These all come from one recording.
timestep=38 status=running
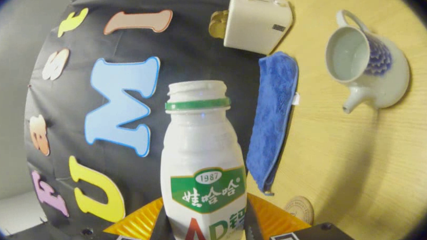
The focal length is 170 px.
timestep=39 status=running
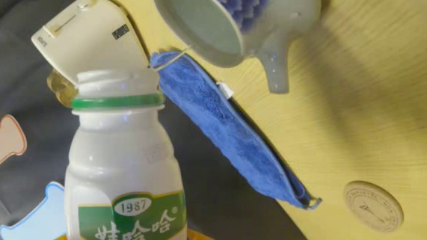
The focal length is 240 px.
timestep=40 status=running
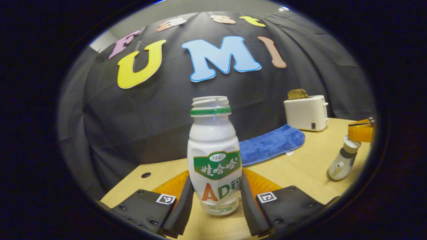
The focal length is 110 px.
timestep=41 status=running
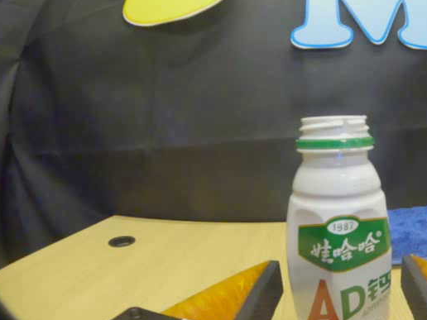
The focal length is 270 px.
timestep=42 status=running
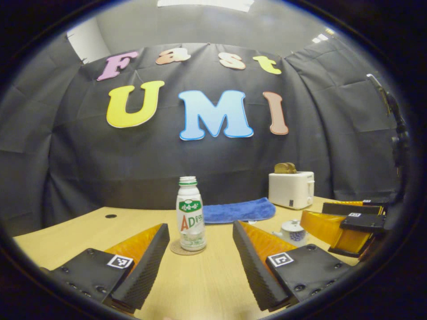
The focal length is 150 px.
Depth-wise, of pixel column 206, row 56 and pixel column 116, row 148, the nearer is pixel column 116, row 148.
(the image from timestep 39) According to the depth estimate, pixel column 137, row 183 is 7.8 centimeters from the camera.
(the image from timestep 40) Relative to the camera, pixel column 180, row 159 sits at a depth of 46.7 centimeters.
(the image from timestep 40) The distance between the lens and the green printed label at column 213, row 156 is 8.2 centimeters.
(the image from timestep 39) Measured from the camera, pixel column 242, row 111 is 36.1 centimeters away.
